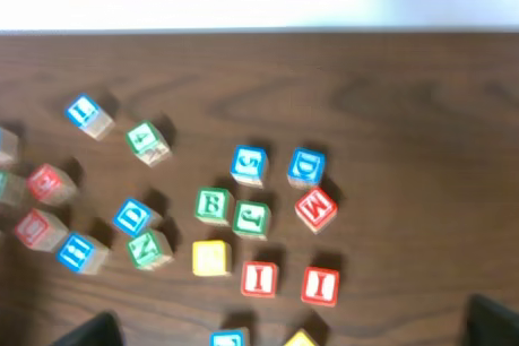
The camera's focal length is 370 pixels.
Any idea how wide the blue-bordered wooden cube at (249,165) is? 34mm.
I'm about to grab the yellow block at (209,249). How wide is it? 33mm.
